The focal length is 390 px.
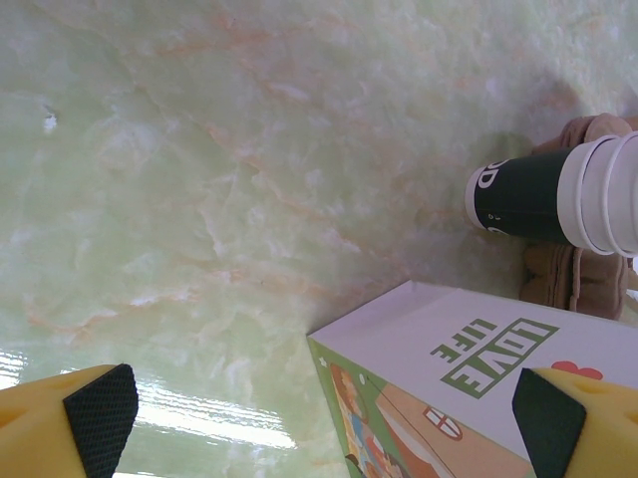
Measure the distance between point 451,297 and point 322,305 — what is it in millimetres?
95

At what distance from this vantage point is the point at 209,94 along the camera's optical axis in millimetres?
249

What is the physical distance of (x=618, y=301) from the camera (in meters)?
0.40

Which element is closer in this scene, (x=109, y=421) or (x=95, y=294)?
(x=109, y=421)

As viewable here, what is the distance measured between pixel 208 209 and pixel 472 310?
18.3 cm

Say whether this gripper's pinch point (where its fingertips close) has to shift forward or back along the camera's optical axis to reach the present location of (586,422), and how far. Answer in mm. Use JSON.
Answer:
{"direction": "back", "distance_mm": 26}

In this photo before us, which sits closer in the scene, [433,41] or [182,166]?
[182,166]

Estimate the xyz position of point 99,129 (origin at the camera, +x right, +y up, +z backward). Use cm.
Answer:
(-12.5, 6.2, -22.0)

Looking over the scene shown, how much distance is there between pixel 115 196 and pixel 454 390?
21.1 cm

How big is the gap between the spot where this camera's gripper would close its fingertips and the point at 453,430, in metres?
0.11

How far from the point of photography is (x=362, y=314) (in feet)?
0.99

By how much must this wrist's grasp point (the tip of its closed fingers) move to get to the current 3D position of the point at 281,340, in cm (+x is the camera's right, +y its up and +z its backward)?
(-2.8, -4.4, -19.0)

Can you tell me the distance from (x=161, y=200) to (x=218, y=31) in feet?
0.38

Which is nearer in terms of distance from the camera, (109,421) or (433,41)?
(109,421)

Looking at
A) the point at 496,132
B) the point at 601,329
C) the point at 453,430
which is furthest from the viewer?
the point at 496,132

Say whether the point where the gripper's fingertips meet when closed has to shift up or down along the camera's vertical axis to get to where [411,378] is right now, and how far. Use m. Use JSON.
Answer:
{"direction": "down", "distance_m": 0.043}

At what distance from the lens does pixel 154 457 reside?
247 millimetres

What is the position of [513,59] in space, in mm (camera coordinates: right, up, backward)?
(197, 182, -393)

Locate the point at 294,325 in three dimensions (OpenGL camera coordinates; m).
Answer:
(-0.018, -0.064, -0.290)

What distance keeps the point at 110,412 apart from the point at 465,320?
20.9 cm

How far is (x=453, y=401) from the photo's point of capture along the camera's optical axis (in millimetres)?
177

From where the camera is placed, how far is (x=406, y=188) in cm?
33.4

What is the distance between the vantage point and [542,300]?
383 millimetres

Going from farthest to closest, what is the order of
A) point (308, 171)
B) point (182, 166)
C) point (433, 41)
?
point (433, 41), point (308, 171), point (182, 166)

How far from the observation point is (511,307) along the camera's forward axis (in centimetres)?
24.1

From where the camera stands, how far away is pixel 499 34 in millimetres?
379

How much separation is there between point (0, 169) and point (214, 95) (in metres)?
0.12
